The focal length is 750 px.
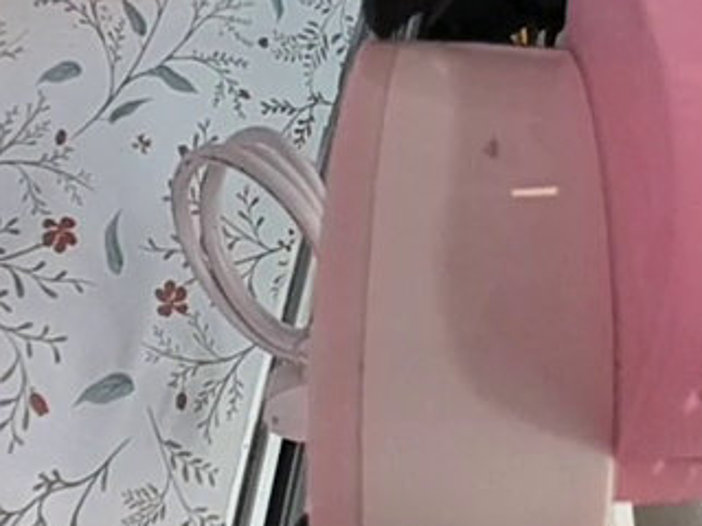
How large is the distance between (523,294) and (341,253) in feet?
0.054

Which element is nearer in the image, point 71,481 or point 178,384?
point 71,481

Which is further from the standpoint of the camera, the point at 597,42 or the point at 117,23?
the point at 117,23

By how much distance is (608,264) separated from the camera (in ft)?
0.204

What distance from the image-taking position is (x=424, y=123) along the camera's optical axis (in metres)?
0.071

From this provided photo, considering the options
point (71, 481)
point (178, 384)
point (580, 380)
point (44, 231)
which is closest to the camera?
point (580, 380)

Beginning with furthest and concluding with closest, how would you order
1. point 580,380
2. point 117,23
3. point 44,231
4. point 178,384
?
point 117,23, point 178,384, point 44,231, point 580,380

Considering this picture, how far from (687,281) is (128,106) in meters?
0.361

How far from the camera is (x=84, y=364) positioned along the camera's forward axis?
1.050ft

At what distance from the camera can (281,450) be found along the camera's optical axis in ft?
1.226

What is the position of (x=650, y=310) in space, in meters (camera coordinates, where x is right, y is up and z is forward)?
(0.022, -0.004, 0.052)

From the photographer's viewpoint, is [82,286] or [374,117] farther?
[82,286]

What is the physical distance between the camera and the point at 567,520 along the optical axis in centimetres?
6.2

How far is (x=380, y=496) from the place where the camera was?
0.209 feet

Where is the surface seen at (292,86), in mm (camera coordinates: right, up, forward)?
(-37, 108, 452)

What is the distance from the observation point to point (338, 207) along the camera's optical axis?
6.9 centimetres

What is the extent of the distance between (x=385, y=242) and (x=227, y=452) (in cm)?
30.9

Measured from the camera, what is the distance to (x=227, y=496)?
34.5cm

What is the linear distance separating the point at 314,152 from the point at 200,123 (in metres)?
0.080

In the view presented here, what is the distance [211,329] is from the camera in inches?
14.49

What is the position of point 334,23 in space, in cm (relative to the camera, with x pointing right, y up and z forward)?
(-1.3, 16.4, 49.6)
